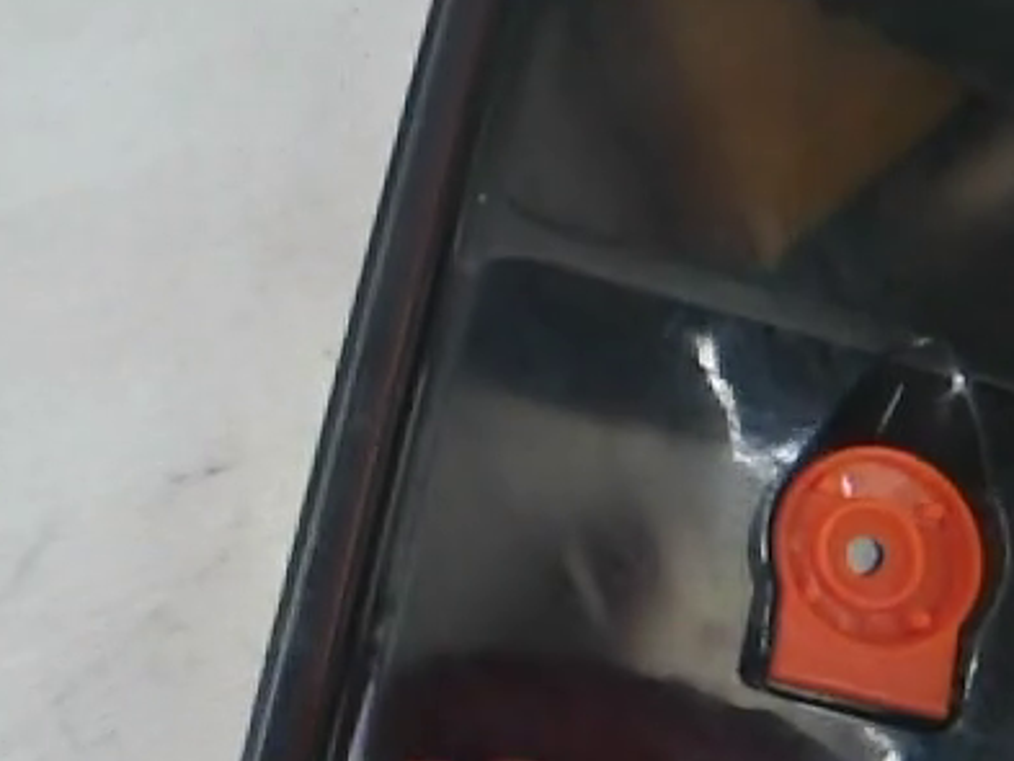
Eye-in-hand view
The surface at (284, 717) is 0.067 meters above the tabletop.
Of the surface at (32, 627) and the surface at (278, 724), the surface at (32, 627) is lower.
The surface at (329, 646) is 0.066 meters above the tabletop.
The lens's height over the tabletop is 0.237 meters.
